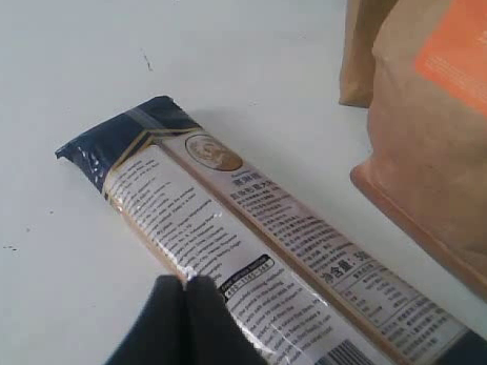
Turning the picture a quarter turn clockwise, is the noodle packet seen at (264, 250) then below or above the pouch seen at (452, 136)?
above

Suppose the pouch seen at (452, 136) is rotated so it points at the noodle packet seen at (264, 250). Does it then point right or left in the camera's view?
left

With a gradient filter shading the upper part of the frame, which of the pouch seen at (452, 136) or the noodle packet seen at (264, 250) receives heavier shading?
the pouch

